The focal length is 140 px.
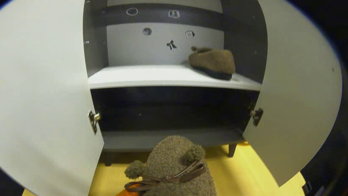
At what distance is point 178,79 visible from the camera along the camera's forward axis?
303 mm

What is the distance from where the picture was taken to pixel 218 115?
54.3cm

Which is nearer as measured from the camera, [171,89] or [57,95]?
[57,95]

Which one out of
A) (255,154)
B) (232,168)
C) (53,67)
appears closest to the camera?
(53,67)

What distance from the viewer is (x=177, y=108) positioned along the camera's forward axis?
1.878 feet

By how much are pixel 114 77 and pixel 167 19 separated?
14.67 inches

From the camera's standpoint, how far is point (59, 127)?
0.462ft

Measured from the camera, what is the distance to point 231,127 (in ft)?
1.52

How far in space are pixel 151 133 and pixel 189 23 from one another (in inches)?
20.36

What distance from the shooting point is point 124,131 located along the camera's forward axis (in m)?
0.39

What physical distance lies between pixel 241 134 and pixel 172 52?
1.446 feet

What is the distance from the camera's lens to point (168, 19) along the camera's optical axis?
47.3 centimetres

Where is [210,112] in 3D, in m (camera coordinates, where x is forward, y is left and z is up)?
(0.563, -0.159, -0.066)

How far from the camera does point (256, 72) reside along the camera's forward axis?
0.39 meters

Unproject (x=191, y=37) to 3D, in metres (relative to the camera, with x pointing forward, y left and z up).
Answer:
(0.525, -0.085, 0.294)

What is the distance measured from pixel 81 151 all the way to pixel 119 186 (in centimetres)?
22.0

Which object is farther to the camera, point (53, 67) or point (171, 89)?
point (171, 89)

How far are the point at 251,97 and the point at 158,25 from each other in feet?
1.48

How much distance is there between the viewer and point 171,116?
0.51 meters

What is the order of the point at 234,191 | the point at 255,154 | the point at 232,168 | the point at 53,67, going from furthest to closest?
the point at 255,154 > the point at 232,168 > the point at 234,191 > the point at 53,67

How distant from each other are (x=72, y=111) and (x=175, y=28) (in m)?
0.51

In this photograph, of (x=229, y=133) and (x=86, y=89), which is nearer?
(x=86, y=89)

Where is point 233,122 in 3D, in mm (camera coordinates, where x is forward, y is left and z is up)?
(488, -236, -97)
